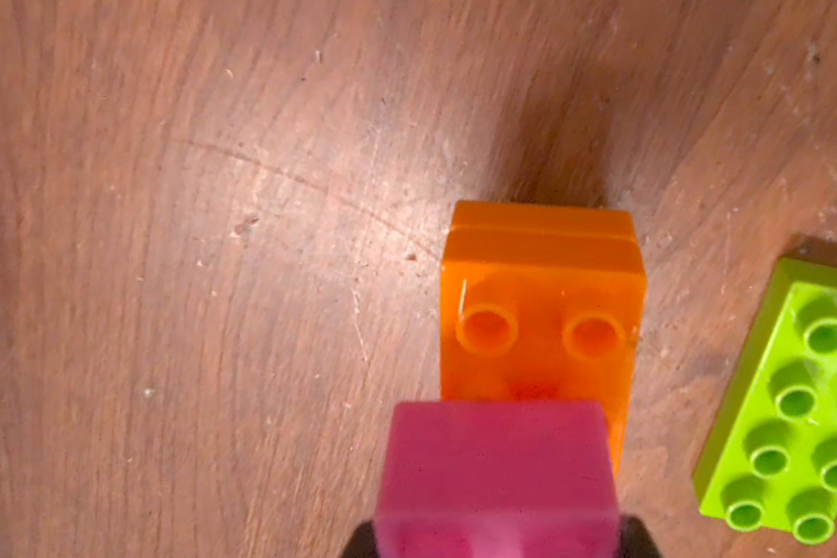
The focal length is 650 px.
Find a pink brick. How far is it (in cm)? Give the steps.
Pixel: (496, 525)
Opposite edges: (380, 549), (614, 549)
Span in the image = 614 - 380 = 234 px
True span ~ 3.0 cm
Depth = focal length * true span / span in the image = 650 * 3.0 / 234 = 8.3 cm
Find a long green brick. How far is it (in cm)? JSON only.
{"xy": [836, 350], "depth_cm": 12.9}
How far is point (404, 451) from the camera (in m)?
0.09
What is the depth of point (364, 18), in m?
0.12
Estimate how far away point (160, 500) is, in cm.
18.2
